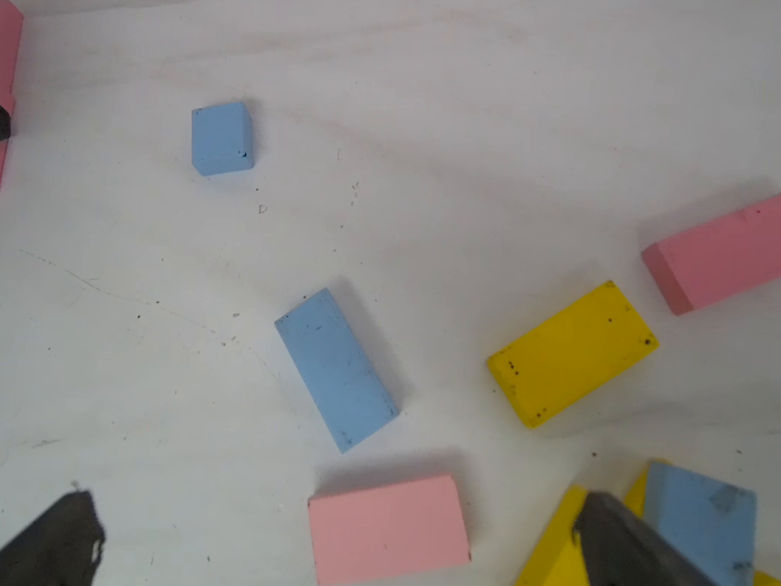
1. Is a leftward move in the image the correct choice for getting from the blue cube at <220, 139> to the pink block at <389, 530>?
no
2. Going to the blue block at <702, 527> after the blue cube at <220, 139>, would the gripper head left or right?
right
3. If the blue cube at <220, 139> and the blue block at <702, 527> swapped places, would the blue cube at <220, 139> end up farther from the camera than it is now?
no
4. Suppose the image is a map with north at the top. Is the blue block at <702, 527> north of the blue cube at <220, 139>?
no
5. Interpolating halfway from the pink block at <389, 530> toward the blue block at <702, 527>, is the new point to the left or right of where you started?
right
6. Moving the blue cube at <220, 139> and the blue block at <702, 527> only sideways so that one eclipses the other as seen from the camera, which gets eclipsed, the blue block at <702, 527> or the blue cube at <220, 139>?
the blue cube
